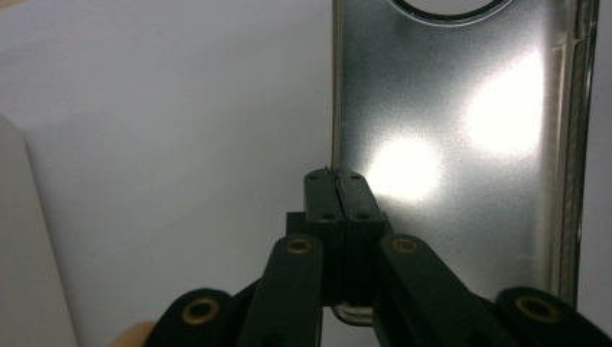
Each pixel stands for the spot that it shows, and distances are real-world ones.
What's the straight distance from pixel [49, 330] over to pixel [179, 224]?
0.069 m
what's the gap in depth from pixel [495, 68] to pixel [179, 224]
0.084 m
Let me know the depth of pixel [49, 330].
0.130 m
